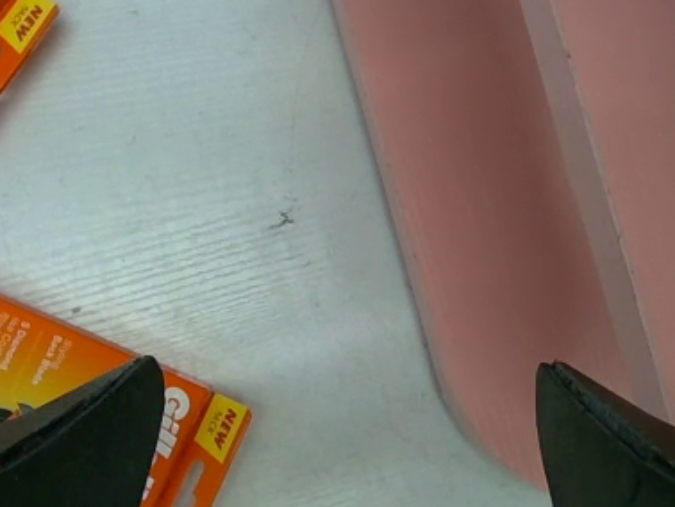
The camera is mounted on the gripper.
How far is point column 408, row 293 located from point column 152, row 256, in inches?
5.0 inches
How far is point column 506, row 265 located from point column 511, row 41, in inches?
4.5 inches
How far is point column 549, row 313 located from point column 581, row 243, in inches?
1.6 inches
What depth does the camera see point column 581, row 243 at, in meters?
0.351 meters
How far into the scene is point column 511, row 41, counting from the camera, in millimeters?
358 millimeters
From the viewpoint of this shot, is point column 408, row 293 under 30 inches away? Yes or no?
yes
